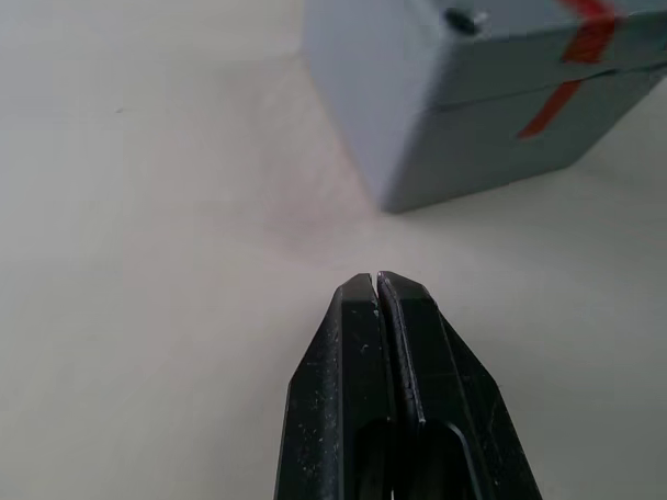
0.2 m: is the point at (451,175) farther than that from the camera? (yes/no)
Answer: no
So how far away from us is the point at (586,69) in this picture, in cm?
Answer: 9.0 cm
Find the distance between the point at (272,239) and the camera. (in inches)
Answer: 4.6 in
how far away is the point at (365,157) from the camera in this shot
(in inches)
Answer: 4.8 in
